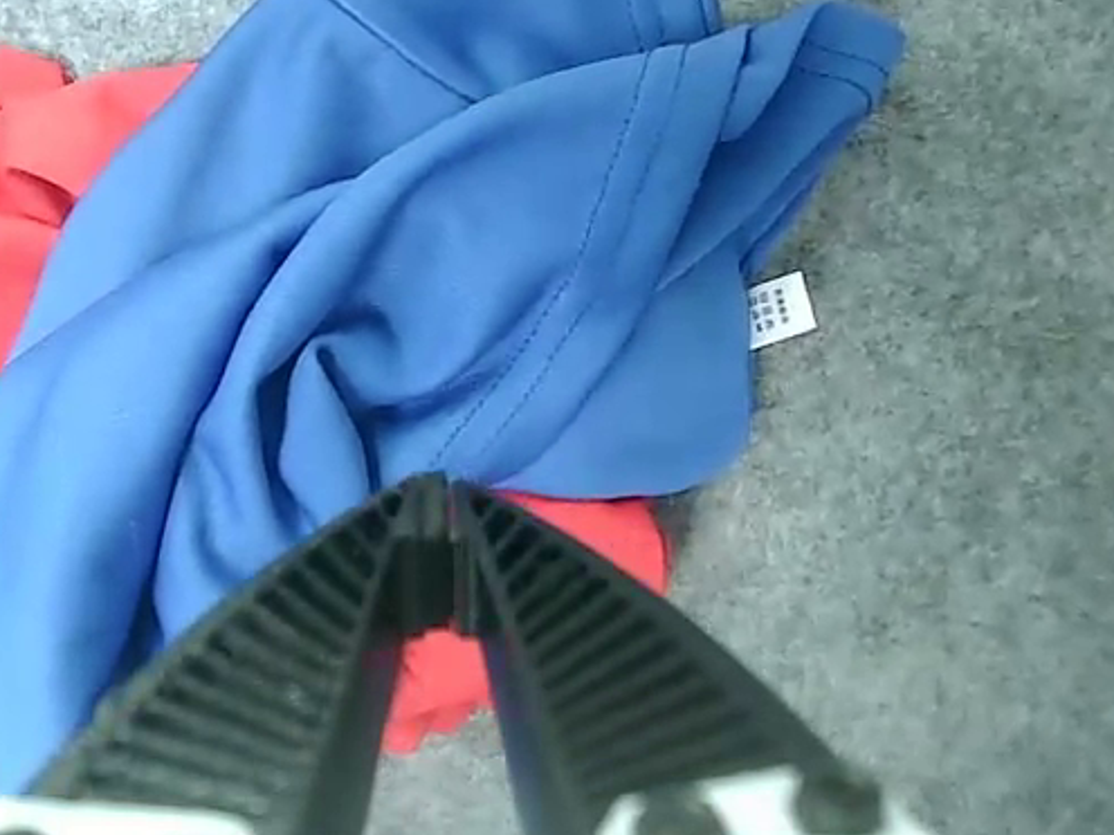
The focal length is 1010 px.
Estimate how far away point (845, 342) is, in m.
0.249
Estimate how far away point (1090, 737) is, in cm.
25.8
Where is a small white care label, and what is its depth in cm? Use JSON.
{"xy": [782, 315], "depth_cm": 23.0}
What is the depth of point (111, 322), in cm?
19.6
